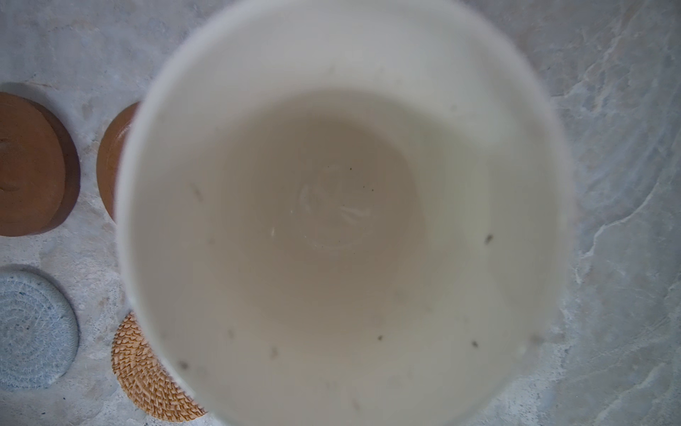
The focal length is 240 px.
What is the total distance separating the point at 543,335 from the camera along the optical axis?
193mm

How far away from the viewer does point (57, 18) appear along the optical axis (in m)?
0.19

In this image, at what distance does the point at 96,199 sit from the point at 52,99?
84 mm

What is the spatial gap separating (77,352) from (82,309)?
3.9 cm

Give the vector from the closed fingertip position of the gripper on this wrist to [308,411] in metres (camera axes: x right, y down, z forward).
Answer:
(-0.004, -0.010, -0.037)

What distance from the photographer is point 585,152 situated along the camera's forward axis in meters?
0.18

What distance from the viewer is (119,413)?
0.744 ft

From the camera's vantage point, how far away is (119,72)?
195mm

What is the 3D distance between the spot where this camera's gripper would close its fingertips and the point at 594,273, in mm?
227

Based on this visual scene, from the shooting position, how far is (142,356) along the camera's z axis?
21.3 centimetres

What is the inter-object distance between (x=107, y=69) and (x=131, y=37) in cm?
3.2

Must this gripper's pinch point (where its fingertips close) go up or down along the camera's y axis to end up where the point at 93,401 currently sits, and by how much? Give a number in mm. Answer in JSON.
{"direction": "down", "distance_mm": 103}

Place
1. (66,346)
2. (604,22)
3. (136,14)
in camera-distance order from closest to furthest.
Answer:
1. (604,22)
2. (136,14)
3. (66,346)

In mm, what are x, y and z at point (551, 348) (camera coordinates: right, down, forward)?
(181, 89, 193)

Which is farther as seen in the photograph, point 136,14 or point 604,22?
point 136,14

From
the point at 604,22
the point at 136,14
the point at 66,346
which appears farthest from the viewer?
the point at 66,346

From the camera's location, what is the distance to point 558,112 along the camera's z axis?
176 mm

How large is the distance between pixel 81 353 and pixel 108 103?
0.21 meters

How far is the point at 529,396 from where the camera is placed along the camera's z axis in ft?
0.65

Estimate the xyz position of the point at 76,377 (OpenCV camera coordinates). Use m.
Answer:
(-0.239, 0.130, 0.226)

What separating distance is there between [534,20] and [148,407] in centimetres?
42.7

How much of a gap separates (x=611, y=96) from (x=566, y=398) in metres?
0.22

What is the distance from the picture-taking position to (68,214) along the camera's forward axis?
0.21 m

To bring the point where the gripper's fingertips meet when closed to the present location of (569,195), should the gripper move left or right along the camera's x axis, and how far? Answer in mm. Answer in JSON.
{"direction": "right", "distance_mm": 146}

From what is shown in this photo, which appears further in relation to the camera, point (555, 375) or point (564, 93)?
point (555, 375)

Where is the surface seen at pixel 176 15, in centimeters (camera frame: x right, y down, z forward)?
(-11.8, -15.7, 18.7)
